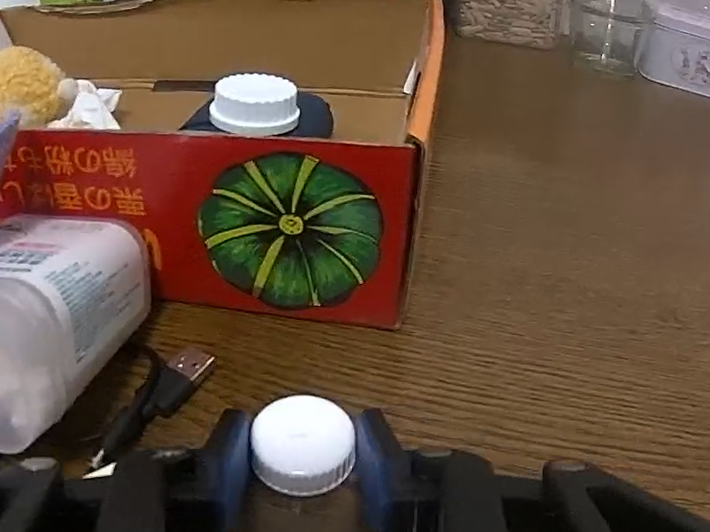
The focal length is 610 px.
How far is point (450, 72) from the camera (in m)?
0.441
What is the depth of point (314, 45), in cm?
37.4
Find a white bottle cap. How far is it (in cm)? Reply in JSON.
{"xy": [303, 437], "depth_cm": 13.2}
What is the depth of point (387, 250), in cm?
18.8
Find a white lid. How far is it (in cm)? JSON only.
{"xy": [252, 103], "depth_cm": 25.9}
